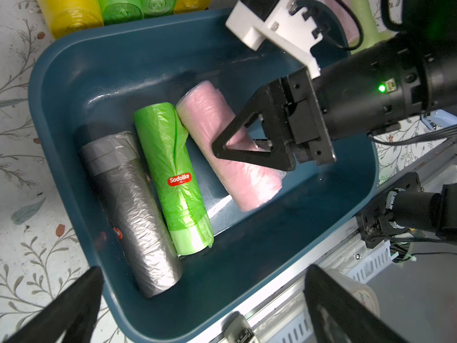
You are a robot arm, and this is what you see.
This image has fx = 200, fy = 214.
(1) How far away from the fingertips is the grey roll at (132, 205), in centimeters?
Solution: I'd put it at 11.2 centimeters.
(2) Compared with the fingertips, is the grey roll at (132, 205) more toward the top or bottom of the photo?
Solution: The grey roll at (132, 205) is closer to the top edge than the fingertips.
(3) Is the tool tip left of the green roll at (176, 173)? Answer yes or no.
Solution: No.
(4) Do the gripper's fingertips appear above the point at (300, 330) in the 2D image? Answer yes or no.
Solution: Yes.
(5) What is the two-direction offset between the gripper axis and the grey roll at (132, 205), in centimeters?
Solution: It's 6.4 centimeters to the left and 3.1 centimeters down in the gripper's frame.
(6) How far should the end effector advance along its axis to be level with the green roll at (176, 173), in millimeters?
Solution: Close to 110 millimeters.
